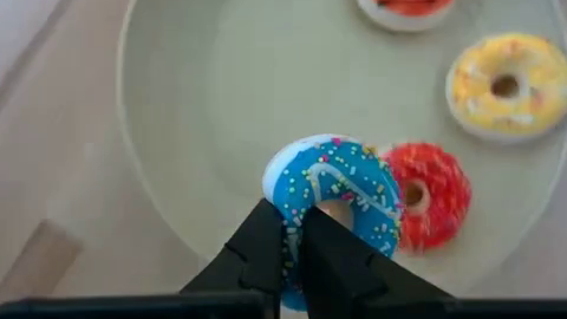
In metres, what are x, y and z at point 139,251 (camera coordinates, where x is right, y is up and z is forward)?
(-0.066, -0.042, 0.172)

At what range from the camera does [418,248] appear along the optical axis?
0.552 ft

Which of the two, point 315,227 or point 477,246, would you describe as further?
point 477,246

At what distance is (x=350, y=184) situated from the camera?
105mm

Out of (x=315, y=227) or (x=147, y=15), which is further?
(x=147, y=15)

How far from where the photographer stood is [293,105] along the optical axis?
0.594ft

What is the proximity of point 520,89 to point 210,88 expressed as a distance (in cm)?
13.7

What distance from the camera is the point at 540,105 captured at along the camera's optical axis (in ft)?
0.554

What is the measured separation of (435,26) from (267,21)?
0.082 m

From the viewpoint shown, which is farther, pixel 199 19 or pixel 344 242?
pixel 199 19

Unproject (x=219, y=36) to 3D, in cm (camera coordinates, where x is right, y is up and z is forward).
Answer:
(-3.1, 5.8, 17.7)

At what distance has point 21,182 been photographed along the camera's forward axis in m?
0.167

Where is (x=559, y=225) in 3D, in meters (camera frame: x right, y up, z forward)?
(0.137, -0.032, 0.198)

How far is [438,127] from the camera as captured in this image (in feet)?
0.616

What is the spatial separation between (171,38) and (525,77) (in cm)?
15.7

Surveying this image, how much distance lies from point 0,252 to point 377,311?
0.180 metres

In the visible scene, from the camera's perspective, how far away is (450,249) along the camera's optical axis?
0.190 meters

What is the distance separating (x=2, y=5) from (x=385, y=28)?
0.181 meters

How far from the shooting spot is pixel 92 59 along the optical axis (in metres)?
0.170

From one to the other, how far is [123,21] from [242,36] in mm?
56

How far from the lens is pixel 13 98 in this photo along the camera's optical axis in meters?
0.167
